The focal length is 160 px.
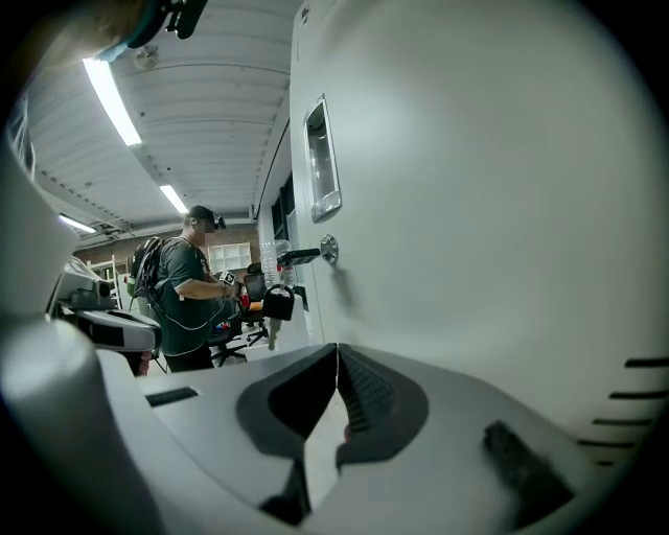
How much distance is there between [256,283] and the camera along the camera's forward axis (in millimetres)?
2429

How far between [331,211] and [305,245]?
0.054 metres

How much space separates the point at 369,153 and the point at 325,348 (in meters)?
0.122

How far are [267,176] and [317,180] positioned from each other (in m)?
2.937

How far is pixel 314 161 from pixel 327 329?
14.7 centimetres

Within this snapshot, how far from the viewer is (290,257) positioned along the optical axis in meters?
0.097

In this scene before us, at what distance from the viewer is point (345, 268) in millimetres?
102

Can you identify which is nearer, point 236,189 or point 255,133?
point 255,133

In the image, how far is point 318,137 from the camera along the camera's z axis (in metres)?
0.109

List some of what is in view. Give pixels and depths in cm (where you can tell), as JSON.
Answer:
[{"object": "door", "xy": [481, 209]}, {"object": "lock", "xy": [319, 251], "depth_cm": 10.8}]

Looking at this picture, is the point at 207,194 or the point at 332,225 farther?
the point at 207,194

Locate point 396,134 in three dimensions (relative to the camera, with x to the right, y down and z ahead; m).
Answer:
(0.026, -0.058, 0.055)

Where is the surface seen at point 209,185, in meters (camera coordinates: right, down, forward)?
(-2.428, -1.527, 2.343)

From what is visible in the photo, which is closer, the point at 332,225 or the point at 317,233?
the point at 332,225

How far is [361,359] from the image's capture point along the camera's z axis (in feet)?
0.260

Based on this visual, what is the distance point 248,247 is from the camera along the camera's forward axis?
377.6 centimetres

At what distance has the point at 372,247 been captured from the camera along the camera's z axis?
3.12 inches

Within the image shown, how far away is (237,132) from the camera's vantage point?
1482 mm
